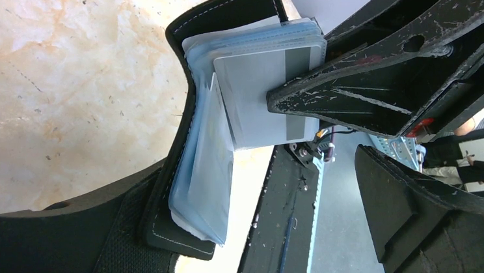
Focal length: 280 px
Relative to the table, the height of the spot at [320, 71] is 17 centimetres.
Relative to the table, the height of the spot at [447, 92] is 22 centimetres.
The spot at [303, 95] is 16 centimetres above the table.
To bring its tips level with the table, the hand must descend 14 centimetres.
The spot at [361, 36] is 19 centimetres above the table.
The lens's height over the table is 22 centimetres.
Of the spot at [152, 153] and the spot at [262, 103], the spot at [262, 103] is higher.
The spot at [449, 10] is 23 centimetres above the table.
